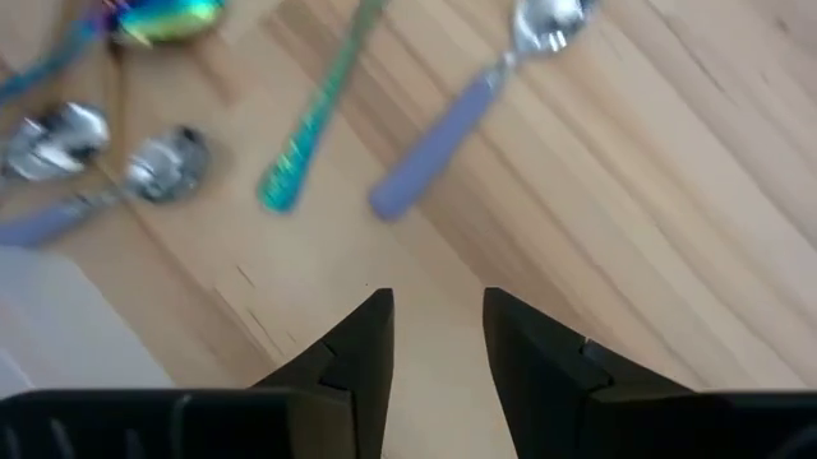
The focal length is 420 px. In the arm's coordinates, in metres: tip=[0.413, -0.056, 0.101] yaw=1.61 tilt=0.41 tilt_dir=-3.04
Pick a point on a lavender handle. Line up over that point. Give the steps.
Lavender handle: pixel (398, 190)
Where the gripper would land: (431, 278)
Gap right in the image ≈ -0.016 m
Gap up in the image ≈ 0.045 m
Image right, in the arm's axes = (cos(yaw), sin(yaw)) = (cos(1.61), sin(1.61)) = (-0.039, 0.999)
Image up, in the arm's axes = (-sin(yaw), cos(yaw)) = (-0.999, -0.039)
Move = gap right × image right + gap up × image up = -0.016 × (-0.039, 0.999) + 0.045 × (-0.999, -0.039) = (-0.044, -0.018) m
Goal = tip + move = (0.413, -0.056) + (-0.044, -0.018) = (0.369, -0.074) m
Distance to move = √((-0.044)² + (-0.018)²) = 0.048 m
Lined up before the move (within 0.02 m)? 0.048 ≥ 0.02, so no
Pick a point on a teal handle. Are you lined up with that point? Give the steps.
Teal handle: pixel (285, 177)
Where the gripper would land: (431, 278)
Gap right in the image ≈ -0.075 m
Gap up in the image ≈ 0.051 m
Image right, in the arm's axes = (cos(yaw), sin(yaw)) = (cos(1.61), sin(1.61)) = (-0.039, 0.999)
Image up, in the arm's axes = (-sin(yaw), cos(yaw)) = (-0.999, -0.039)
Move = gap right × image right + gap up × image up = -0.075 × (-0.039, 0.999) + 0.051 × (-0.999, -0.039) = (-0.048, -0.077) m
Goal = tip + move = (0.413, -0.056) + (-0.048, -0.077) = (0.365, -0.133) m
Distance to move = √((-0.048)² + (-0.077)²) = 0.091 m
Lined up (within 0.02 m)? 0.091 ≥ 0.02, so no
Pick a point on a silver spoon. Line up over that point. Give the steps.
Silver spoon: pixel (549, 19)
Where the gripper would land: (431, 278)
Gap right in the image ≈ 0.058 m
Gap up in the image ≈ 0.129 m
Image right, in the arm's axes = (cos(yaw), sin(yaw)) = (cos(1.61), sin(1.61)) = (-0.039, 0.999)
Image up, in the arm's axes = (-sin(yaw), cos(yaw)) = (-0.999, -0.039)
Move = gap right × image right + gap up × image up = 0.058 × (-0.039, 0.999) + 0.129 × (-0.999, -0.039) = (-0.131, 0.053) m
Goal = tip + move = (0.413, -0.056) + (-0.131, 0.053) = (0.282, -0.003) m
Distance to move = √((-0.131)² + 0.053²) = 0.141 m
Lined up before the move (within 0.02 m)? 0.141 ≥ 0.02, so no
